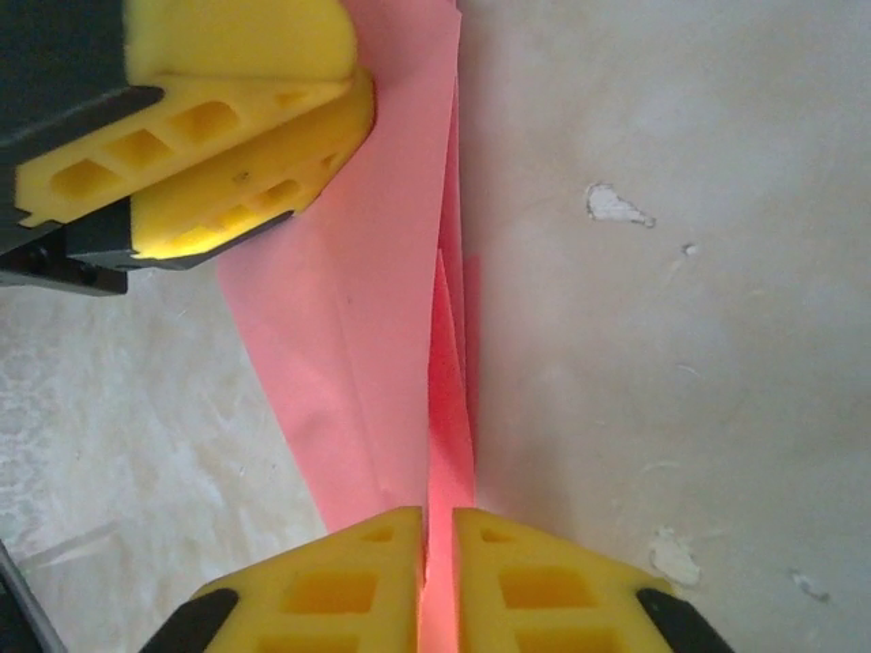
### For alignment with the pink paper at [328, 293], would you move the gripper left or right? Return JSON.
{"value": "left"}

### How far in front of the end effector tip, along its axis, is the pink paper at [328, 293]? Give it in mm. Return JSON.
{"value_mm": 54}

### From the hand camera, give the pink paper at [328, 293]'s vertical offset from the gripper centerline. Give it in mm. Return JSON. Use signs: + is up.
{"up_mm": 24}

